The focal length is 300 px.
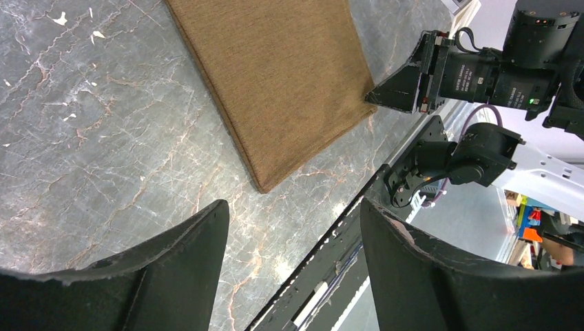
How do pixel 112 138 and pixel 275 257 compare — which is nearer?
pixel 112 138

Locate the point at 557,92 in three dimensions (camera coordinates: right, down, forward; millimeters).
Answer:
(274, -77, 309)

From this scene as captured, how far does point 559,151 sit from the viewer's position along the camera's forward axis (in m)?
0.679

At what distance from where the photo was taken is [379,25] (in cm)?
47.0

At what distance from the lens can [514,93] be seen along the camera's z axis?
33.0 centimetres

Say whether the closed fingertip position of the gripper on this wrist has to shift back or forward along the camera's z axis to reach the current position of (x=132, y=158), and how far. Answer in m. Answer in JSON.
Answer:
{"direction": "forward", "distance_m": 0.123}

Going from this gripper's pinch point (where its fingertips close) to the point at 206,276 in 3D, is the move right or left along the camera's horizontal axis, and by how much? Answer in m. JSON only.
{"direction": "left", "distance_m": 0.032}

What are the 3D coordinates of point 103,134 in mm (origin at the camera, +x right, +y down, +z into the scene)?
(-169, -28, 258)

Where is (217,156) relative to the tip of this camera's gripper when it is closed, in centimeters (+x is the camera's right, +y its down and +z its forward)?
(-8.3, -2.9, 17.3)

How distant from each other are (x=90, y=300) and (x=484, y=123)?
1.700 feet

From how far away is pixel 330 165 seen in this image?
42.2cm

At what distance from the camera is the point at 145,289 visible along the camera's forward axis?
2.63 inches

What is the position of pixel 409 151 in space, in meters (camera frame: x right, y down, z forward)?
(0.198, -0.027, 0.522)

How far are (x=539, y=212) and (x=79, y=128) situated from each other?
112.7cm

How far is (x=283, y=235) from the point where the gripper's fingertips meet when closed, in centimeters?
24.1

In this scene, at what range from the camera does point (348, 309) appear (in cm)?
45.6

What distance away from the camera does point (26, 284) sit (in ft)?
0.134

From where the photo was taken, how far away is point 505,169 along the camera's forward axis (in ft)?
1.349

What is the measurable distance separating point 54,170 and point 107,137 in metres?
0.046

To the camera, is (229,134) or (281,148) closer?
(229,134)

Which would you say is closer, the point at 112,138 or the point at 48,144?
the point at 48,144

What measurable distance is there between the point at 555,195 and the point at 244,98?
1.426ft

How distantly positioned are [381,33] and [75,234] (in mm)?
479

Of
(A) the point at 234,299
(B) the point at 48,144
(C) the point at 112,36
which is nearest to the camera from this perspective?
(B) the point at 48,144

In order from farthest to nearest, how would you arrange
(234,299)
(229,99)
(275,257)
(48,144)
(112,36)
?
(275,257) → (234,299) → (229,99) → (112,36) → (48,144)

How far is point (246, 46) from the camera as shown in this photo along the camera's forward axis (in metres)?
0.332

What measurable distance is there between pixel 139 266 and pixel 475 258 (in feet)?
0.272
